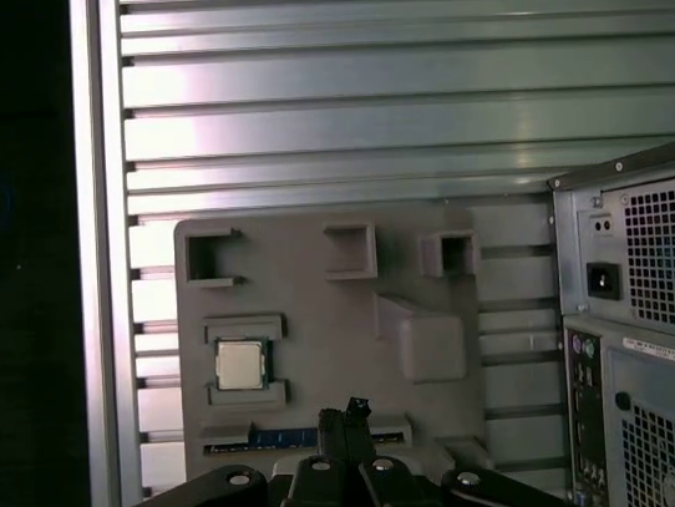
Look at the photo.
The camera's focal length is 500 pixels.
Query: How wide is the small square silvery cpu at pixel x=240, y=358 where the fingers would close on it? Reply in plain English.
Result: To fit around the small square silvery cpu at pixel x=240, y=358, the fingers should spread 3.4 cm.
